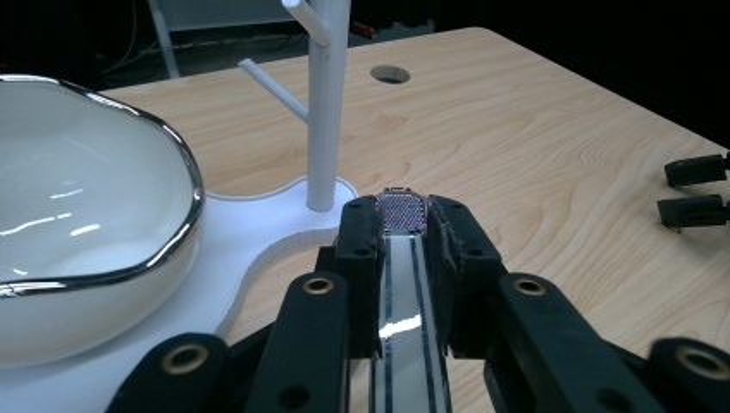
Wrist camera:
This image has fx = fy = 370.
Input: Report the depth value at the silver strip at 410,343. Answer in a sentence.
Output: The distance from the camera to the silver strip at 410,343 is 7.5 centimetres.
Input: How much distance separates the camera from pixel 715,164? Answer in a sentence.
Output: In camera coordinates, pixel 715,164 has a depth of 32.1 centimetres.
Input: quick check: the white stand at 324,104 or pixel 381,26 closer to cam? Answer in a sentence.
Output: Of the white stand at 324,104 and pixel 381,26, the shallower in depth is the white stand at 324,104.
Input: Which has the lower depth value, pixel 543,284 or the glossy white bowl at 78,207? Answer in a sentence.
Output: In the comparison between pixel 543,284 and the glossy white bowl at 78,207, the closer to the camera is pixel 543,284.
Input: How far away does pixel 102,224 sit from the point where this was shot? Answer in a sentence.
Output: The picture puts pixel 102,224 at a depth of 21.9 centimetres.
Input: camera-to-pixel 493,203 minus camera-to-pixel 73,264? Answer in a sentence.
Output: Pixel 493,203 sits deeper in the scene than pixel 73,264, by 9.9 centimetres.
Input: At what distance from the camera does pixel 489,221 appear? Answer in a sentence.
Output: The z-distance from the camera to pixel 489,221 is 29.5 centimetres.
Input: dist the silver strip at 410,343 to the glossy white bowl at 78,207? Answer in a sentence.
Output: The distance from the silver strip at 410,343 to the glossy white bowl at 78,207 is 21.9 centimetres.
